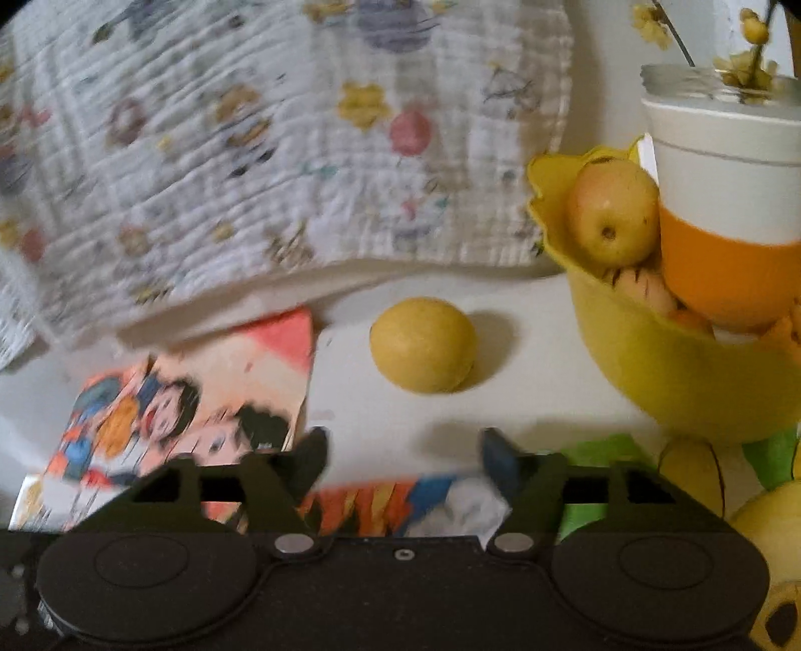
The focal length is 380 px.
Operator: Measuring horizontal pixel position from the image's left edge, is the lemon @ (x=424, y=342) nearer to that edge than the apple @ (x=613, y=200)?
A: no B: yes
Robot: B: yes
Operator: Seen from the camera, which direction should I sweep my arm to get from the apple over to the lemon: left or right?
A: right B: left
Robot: B: left
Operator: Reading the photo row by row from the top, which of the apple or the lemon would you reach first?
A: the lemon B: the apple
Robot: B: the apple
